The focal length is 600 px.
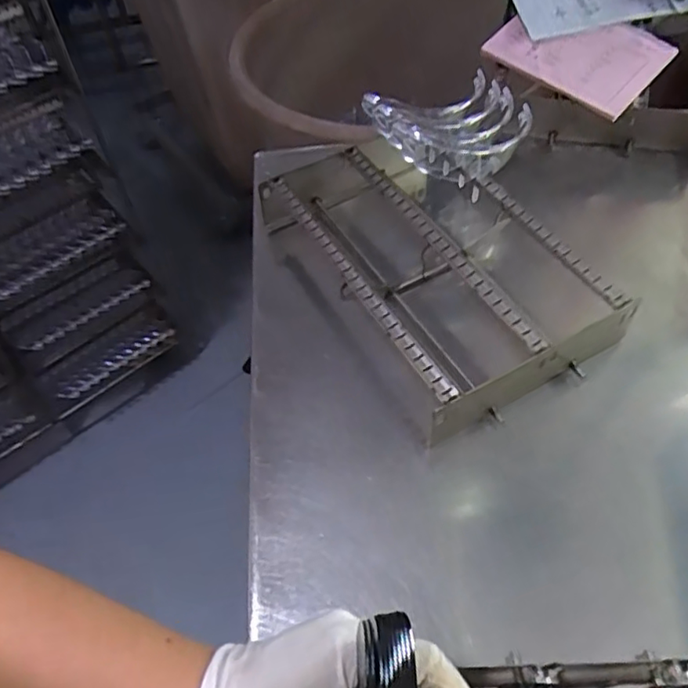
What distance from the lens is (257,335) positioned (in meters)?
0.56

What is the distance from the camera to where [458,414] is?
0.47 meters

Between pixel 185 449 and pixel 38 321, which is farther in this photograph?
pixel 185 449

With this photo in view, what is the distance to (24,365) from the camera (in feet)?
4.16

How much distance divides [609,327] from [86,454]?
1343mm

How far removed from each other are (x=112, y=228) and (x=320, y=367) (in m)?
0.78

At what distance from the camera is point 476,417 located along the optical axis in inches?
19.36

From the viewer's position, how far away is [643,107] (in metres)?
0.65

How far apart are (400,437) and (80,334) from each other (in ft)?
3.62

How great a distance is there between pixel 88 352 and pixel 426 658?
1.23 metres

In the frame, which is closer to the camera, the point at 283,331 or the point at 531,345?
the point at 531,345

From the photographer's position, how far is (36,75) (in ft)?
2.99

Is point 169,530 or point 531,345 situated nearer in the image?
point 531,345

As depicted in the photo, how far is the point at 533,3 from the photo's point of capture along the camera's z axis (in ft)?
2.32

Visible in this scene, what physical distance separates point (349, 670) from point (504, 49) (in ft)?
2.17

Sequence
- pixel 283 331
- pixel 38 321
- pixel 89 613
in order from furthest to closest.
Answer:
pixel 38 321 > pixel 283 331 > pixel 89 613

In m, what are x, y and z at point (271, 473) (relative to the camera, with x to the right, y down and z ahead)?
(-0.059, 0.106, 0.486)

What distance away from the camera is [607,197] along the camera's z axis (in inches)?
28.08

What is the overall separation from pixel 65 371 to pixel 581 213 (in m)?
1.08

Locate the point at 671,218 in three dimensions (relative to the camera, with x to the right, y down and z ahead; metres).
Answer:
(0.364, -0.140, 0.660)

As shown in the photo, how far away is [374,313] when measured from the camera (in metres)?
0.50

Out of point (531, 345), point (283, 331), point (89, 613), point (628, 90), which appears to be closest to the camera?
point (89, 613)

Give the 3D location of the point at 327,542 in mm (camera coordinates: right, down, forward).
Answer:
(-12, 150, 451)
